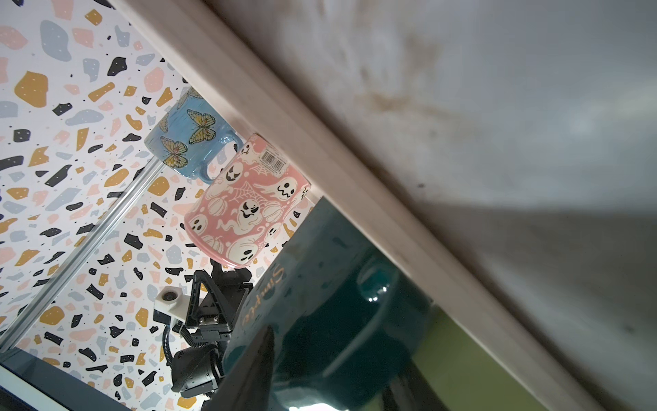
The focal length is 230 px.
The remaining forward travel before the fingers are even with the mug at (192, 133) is 28.2 centimetres.
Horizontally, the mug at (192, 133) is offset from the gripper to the left.
